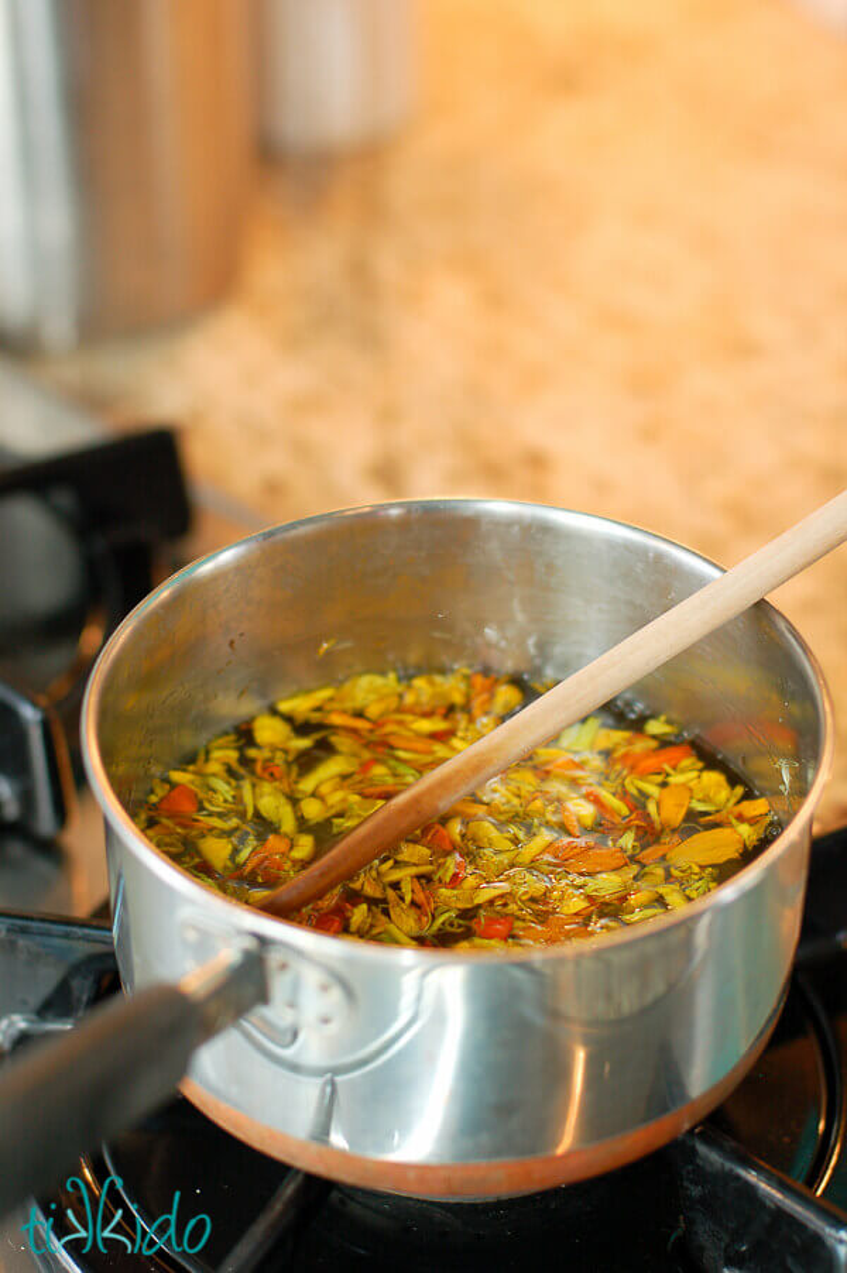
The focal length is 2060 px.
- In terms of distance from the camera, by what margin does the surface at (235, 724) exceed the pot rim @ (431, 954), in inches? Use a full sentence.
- The extra depth of the surface at (235, 724) over the pot rim @ (431, 954) is 8.3in.
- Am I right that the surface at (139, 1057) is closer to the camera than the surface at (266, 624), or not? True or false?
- true
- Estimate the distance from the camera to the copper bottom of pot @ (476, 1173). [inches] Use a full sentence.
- Along the camera's viewing axis, the copper bottom of pot @ (476, 1173) is 19.5in out.
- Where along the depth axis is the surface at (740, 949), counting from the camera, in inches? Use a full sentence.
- The surface at (740, 949) is at a depth of 19.3in.
